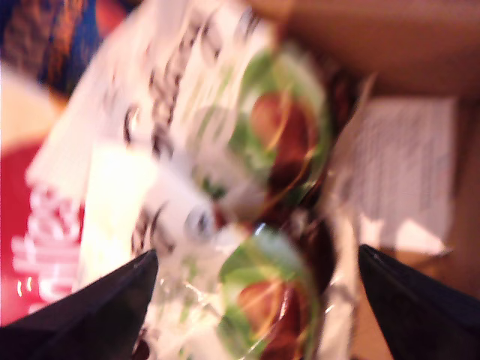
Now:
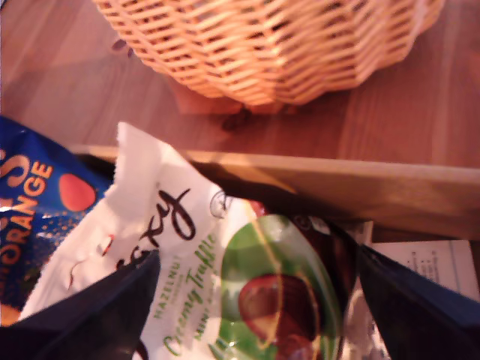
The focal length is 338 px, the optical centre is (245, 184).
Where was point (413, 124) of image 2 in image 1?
out of view
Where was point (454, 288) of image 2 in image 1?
[412, 119]
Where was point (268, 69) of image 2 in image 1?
out of view
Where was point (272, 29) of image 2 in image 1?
out of view
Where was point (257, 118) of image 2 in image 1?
out of view
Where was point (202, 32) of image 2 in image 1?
out of view
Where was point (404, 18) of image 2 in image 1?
out of view
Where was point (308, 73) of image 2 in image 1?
out of view
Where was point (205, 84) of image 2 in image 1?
out of view
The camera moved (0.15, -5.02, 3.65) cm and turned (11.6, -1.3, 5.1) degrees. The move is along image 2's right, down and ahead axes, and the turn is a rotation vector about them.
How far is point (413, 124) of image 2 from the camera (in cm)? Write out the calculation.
In image 1: out of view, so can't triangulate
Depth by eye ≈ 18.2 cm
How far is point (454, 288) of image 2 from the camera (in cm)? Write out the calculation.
In image 1: (412, 119)
Lens distortion: small
Corrected for the turn = (412, 119) rotated by (-11.6, 1.3, -5.1) degrees = (414, 173)
Parallax in y = 173 − 288 = -115 px
Pixels from centre = 173 − 184 = -11 px
Depth = (focal length × move down − pixels from centre × move ahead) / parallax = (338 × (-5.02) − (-11) × 3.65) / (-115) = (-1696.76 − (-40.15)) / (-115) = -1656.61 / (-115) = 14.4 cm
